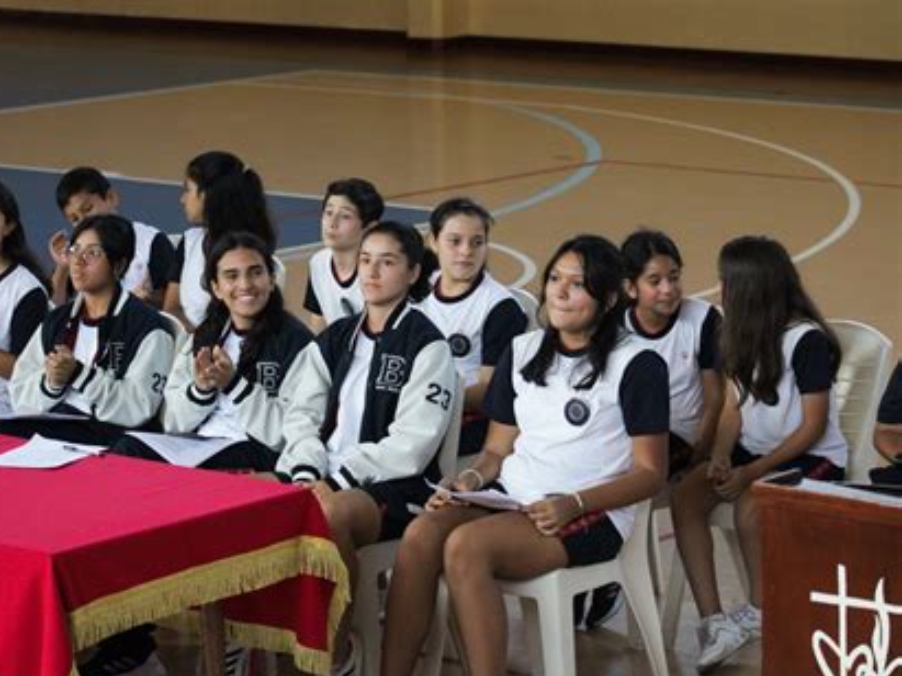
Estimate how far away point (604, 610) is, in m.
8.36
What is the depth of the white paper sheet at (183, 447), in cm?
785.4
